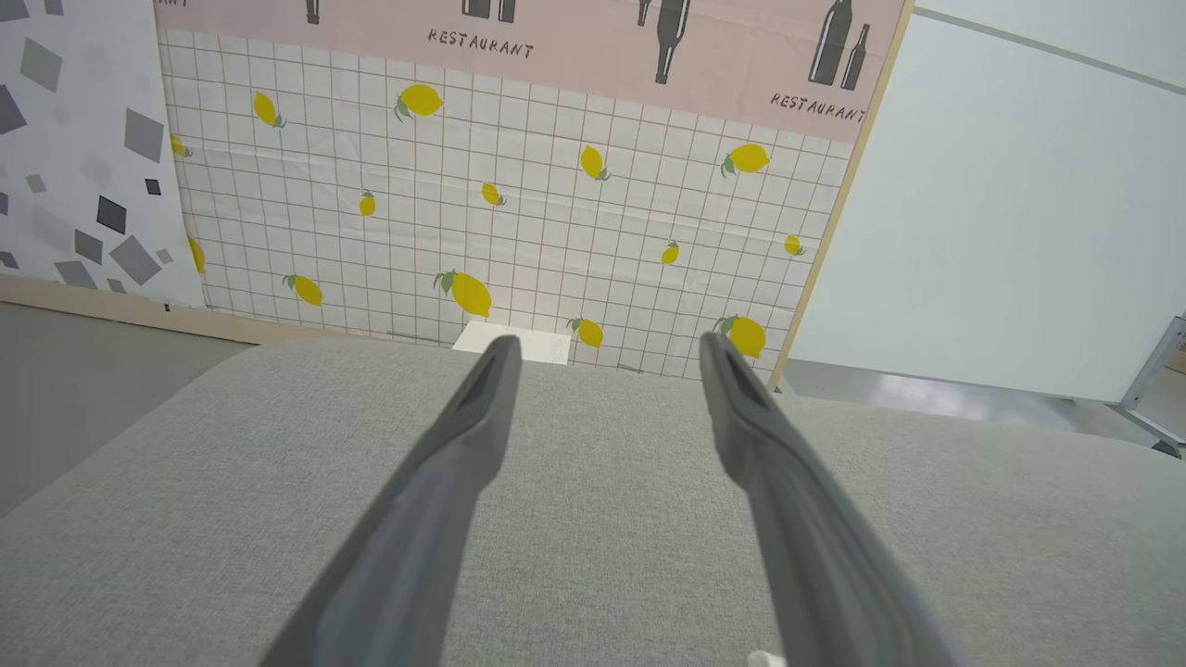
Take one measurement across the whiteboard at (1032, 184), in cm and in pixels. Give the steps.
True size ≈ 74.9 cm
Endpoints: (972, 382), (1070, 60)
Size in pixels = √((1070 - 972)² + (382 - 60)²) = 337 px
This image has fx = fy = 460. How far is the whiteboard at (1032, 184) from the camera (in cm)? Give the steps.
Distance from the camera = focal length × true size / size in pixels = 460 × 74.9 / 337 = 102.2 cm
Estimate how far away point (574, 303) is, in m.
0.91
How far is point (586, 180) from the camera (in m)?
0.81
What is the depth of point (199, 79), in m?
0.74
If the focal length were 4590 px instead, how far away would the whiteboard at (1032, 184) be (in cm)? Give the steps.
Distance from the camera = focal length × true size / size in pixels = 4590 × 74.9 / 337 = 1020.2 cm
